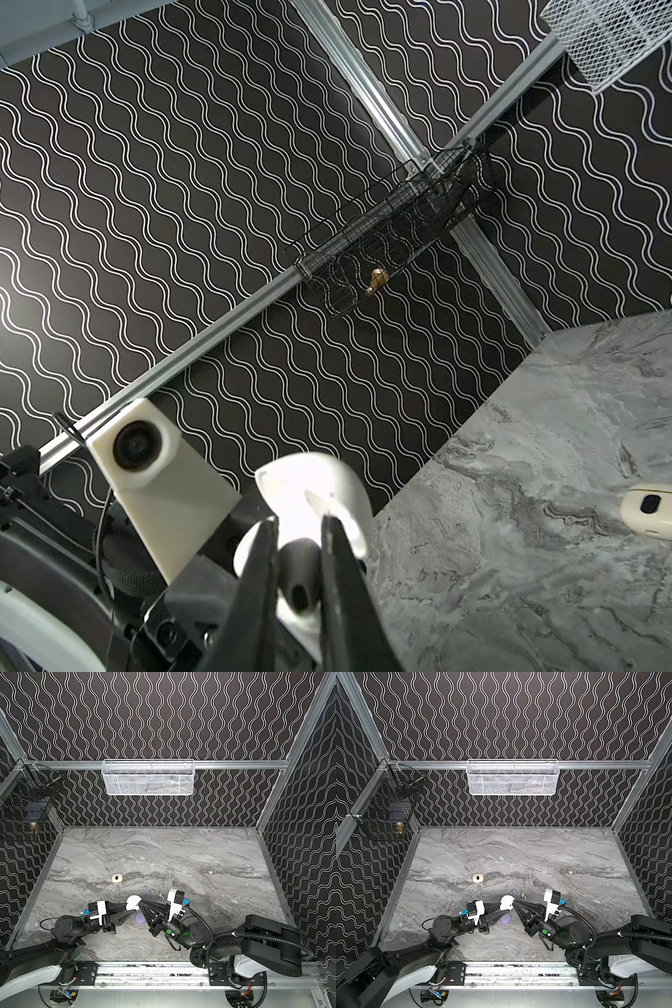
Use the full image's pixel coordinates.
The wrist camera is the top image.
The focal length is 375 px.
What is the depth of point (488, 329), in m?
0.802
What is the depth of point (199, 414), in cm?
63.7
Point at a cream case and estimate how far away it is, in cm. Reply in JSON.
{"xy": [663, 513], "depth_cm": 29.7}
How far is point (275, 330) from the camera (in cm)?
69.1
